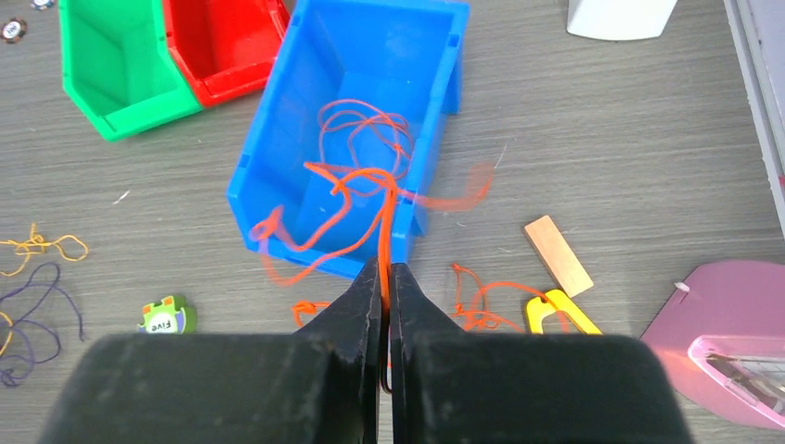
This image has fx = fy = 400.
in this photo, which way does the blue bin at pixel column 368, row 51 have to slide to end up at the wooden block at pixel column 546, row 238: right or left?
right
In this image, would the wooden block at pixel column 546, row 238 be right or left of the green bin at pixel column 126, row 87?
right
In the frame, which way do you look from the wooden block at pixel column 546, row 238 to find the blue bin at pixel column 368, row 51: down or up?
up
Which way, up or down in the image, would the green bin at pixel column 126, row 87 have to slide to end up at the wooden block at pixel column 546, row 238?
down
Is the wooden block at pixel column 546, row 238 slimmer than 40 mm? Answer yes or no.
yes
